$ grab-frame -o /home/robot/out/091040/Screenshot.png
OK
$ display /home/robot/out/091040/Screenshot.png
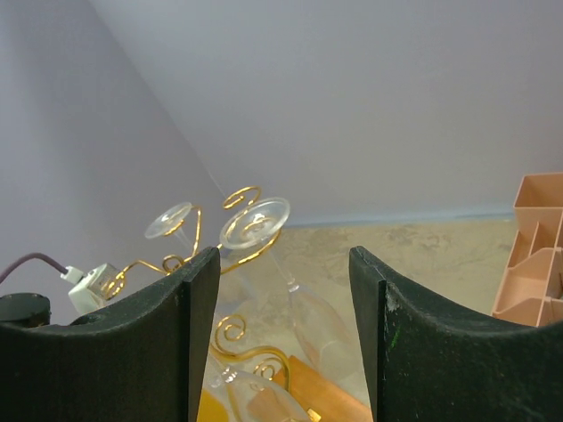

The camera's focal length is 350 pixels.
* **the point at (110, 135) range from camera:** 85 cm.
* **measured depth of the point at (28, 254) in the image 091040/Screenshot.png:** 71 cm.
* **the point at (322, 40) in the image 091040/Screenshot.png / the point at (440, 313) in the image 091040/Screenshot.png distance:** 63 cm.
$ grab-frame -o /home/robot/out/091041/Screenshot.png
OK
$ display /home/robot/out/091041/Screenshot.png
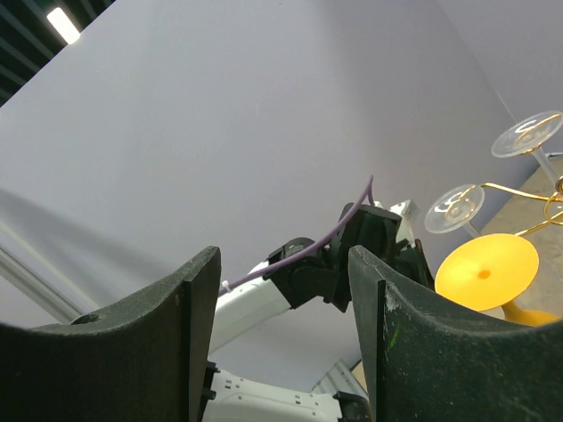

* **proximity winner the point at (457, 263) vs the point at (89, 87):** The point at (457, 263).
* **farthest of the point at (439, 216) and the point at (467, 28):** The point at (467, 28).
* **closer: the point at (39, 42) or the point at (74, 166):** The point at (74, 166).
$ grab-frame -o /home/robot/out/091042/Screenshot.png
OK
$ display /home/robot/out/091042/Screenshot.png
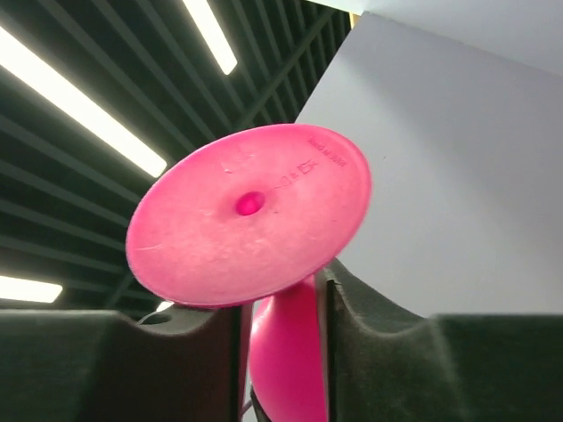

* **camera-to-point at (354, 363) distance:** 6 cm.
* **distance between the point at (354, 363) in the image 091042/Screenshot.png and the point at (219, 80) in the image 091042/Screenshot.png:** 229 cm.
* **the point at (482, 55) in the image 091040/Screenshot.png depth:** 51 cm.
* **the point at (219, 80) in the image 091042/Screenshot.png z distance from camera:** 216 cm.
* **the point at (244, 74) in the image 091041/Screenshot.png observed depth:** 75 cm.
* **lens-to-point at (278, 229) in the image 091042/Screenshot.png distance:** 9 cm.
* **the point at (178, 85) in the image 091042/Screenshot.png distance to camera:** 193 cm.
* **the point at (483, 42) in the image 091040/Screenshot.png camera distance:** 50 cm.
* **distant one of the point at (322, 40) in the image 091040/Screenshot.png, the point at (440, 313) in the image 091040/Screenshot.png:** The point at (322, 40) in the image 091040/Screenshot.png.
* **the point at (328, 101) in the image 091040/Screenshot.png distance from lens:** 69 cm.
